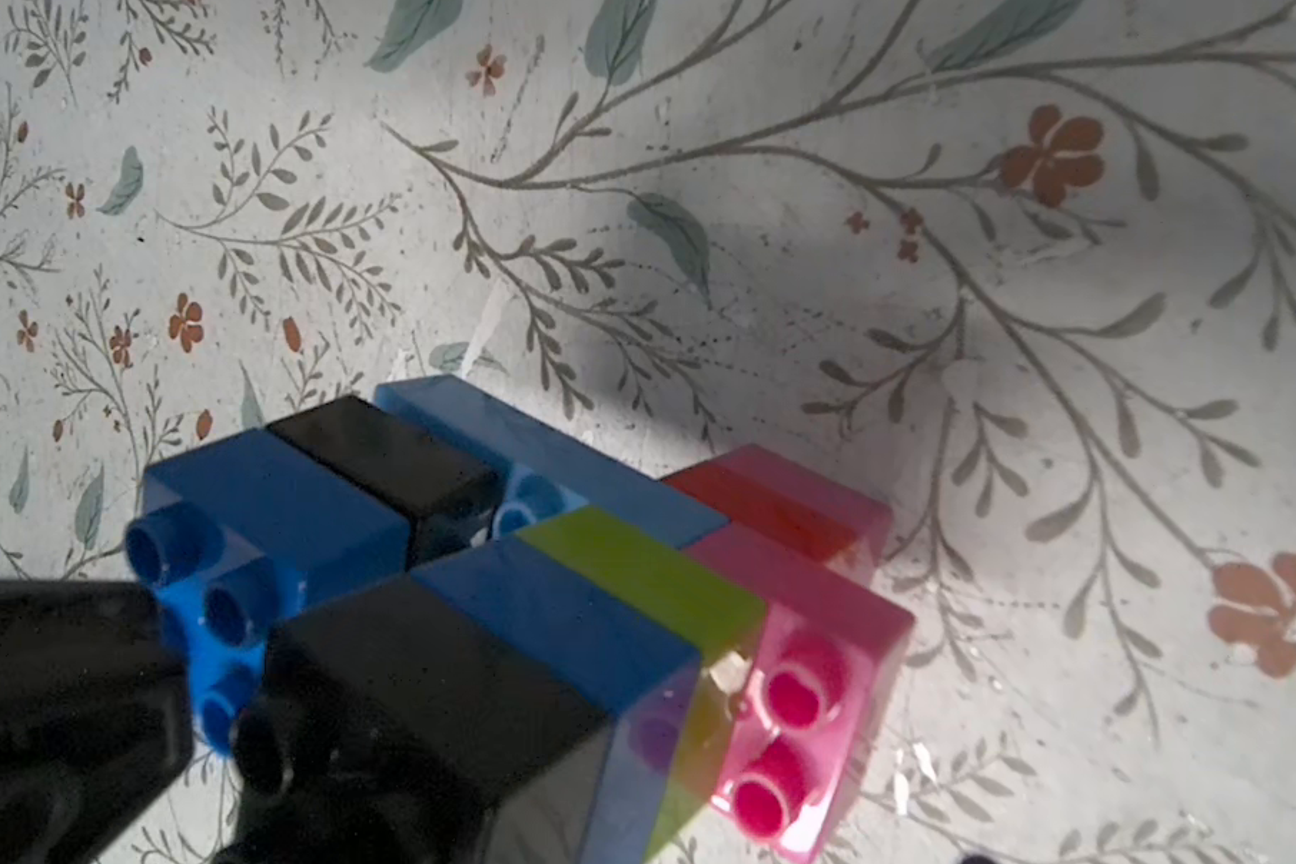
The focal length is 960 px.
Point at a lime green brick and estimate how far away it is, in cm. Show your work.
Pixel: (671, 587)
Edges: (561, 515), (752, 644)
Apparent span = √((752 − 561)² + (644 − 515)²) = 230 px
Physical span ≈ 3.0 cm
Distance = focal length × physical span ÷ apparent span = 960 × 3.0 ÷ 230 = 12.5 cm
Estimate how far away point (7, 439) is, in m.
0.349
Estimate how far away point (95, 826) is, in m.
0.100
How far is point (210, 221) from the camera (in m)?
0.280
